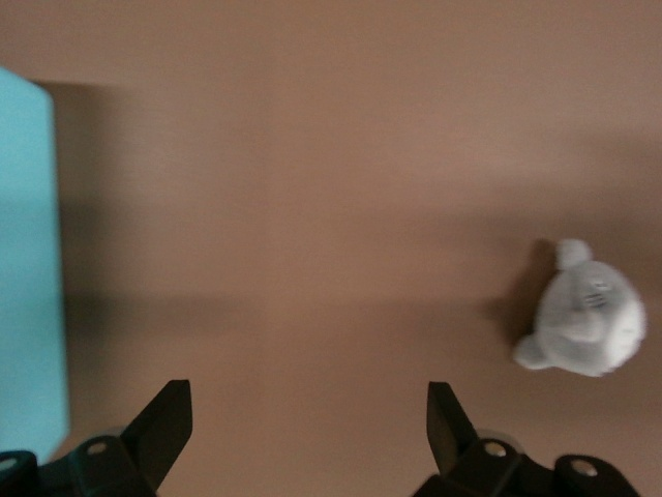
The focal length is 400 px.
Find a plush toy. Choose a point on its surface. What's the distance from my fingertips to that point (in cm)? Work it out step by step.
Where the fingertips would meet: at (309, 404), depth: about 16.4 cm
Plush toy: at (590, 328), depth: about 30.5 cm
Ahead = object depth - fingertip depth = 30.5 - 16.4 = 14.1 cm
Right of the fingertips: about 20.7 cm
Down from the fingertips: about -0.4 cm
Distance = sqrt(ahead^2 + right^2 + down^2) = sqrt(14.1^2 + 20.7^2 + (-0.4)^2) = 25.0 cm
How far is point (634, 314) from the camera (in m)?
0.303
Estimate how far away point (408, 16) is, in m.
0.323
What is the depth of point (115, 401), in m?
0.355
